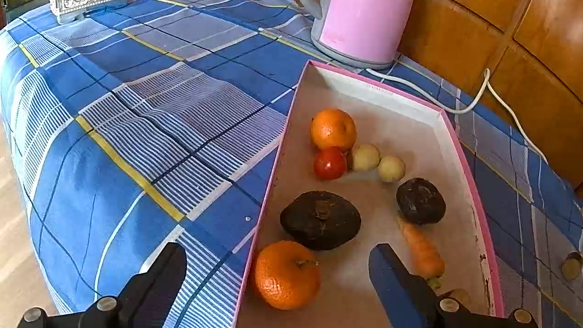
Which appears later when sweeping across the photo from left to right, the small carrot at pixel (422, 253) or the red tomato at pixel (330, 163)?
1: the small carrot
2: the red tomato
Answer:
1
The gripper is over the red tomato at pixel (330, 163) and must go to the small carrot at pixel (422, 253). Which way across the image should it move, right or left?
1: left
2: right
Answer:
2
If you spun the picture half a turn, which of the small carrot at pixel (422, 253) or the red tomato at pixel (330, 163) would sit higher in the frame?
1: the small carrot
2: the red tomato
Answer:
1
